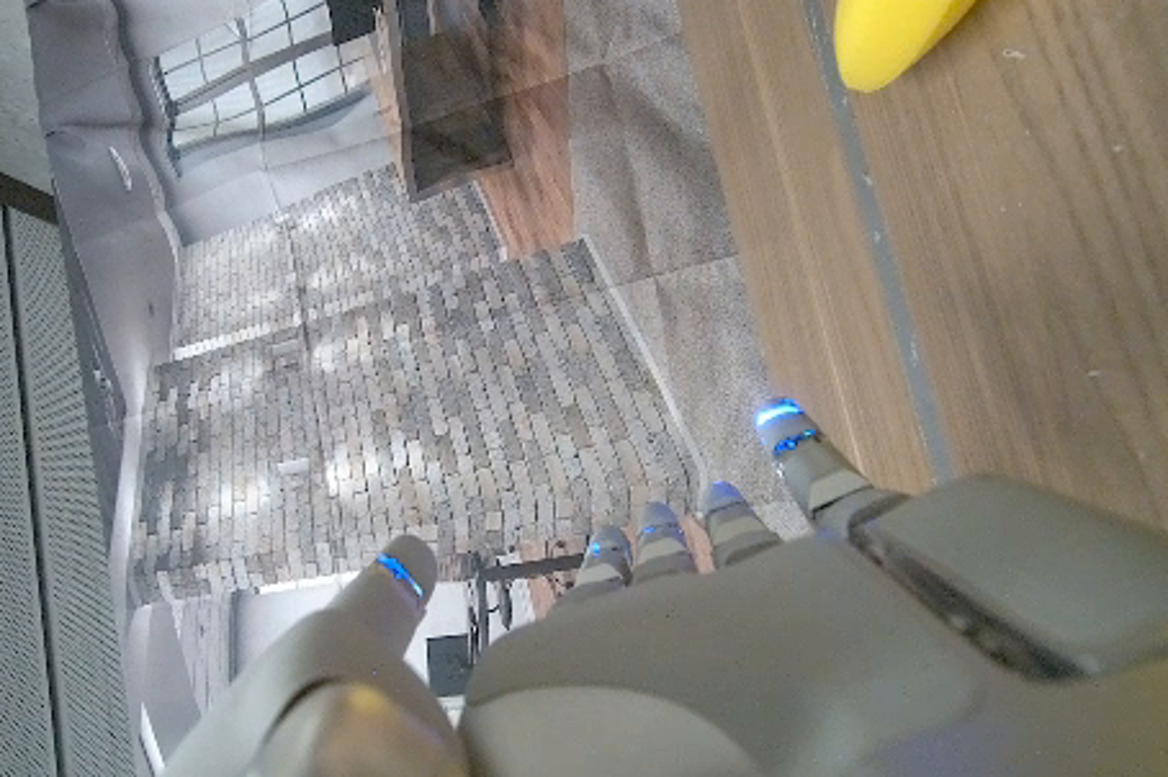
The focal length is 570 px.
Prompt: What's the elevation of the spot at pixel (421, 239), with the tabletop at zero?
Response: Measured up from the tabletop, the spot at pixel (421, 239) is at 30.4 cm.

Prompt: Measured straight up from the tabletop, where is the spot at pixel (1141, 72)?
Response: Measured up from the tabletop, the spot at pixel (1141, 72) is at 0.0 cm.

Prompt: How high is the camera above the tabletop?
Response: The lens's height over the tabletop is 11.6 cm.

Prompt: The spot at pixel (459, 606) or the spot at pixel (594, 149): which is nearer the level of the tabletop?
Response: The one that's lower is the spot at pixel (594, 149).

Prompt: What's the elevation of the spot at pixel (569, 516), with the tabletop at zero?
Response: Measured up from the tabletop, the spot at pixel (569, 516) is at 20.4 cm.

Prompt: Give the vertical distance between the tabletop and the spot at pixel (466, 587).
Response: Measured up from the tabletop, the spot at pixel (466, 587) is at 32.9 cm.

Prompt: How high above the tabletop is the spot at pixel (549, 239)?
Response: Relative to the tabletop, the height of the spot at pixel (549, 239) is 16.5 cm.

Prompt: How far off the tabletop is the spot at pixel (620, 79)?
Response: Relative to the tabletop, the height of the spot at pixel (620, 79) is 6.3 cm.

